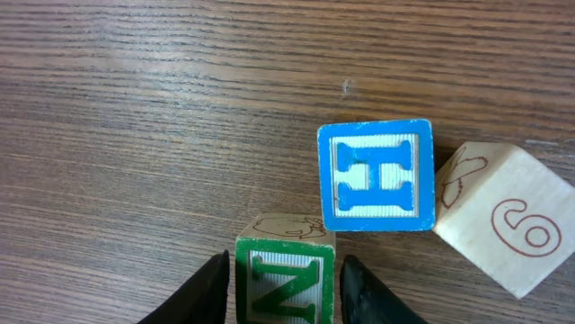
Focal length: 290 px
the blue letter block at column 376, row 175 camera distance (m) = 0.079
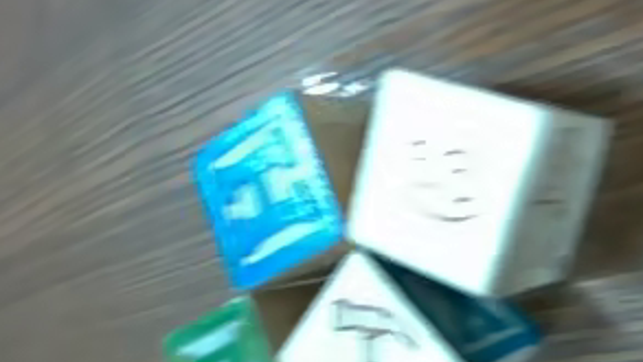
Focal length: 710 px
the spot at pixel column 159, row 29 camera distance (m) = 0.204
